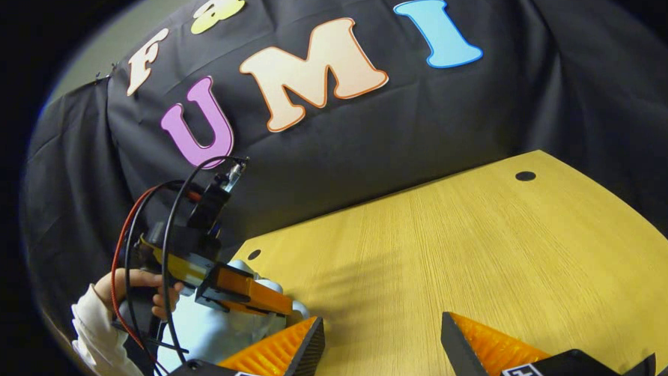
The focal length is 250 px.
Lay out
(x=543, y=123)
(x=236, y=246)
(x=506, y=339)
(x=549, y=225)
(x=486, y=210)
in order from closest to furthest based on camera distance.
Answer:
1. (x=506, y=339)
2. (x=549, y=225)
3. (x=486, y=210)
4. (x=543, y=123)
5. (x=236, y=246)

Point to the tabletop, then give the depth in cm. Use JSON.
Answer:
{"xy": [498, 255], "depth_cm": 31.4}

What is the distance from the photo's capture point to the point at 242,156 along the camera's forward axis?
724 mm

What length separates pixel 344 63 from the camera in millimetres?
581

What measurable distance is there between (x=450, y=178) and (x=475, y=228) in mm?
266

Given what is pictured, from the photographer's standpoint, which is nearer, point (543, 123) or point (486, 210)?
point (486, 210)

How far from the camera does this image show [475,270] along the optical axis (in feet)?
1.029

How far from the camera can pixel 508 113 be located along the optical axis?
543 millimetres

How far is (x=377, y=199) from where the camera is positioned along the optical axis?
72.4 centimetres

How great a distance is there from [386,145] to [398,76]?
0.754 feet

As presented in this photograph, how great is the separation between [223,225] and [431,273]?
785 millimetres

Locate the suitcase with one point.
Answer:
(213,326)

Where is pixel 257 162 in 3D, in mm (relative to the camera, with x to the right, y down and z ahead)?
(-241, -96, 728)

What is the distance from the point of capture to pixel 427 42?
0.514 meters

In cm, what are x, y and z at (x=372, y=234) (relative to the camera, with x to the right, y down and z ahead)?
(9.2, 12.6, 56.3)

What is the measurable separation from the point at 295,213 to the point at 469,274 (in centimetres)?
59.3

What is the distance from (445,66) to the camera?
531 millimetres

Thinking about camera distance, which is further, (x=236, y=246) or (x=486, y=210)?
(x=236, y=246)

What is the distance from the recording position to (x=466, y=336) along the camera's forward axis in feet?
0.286
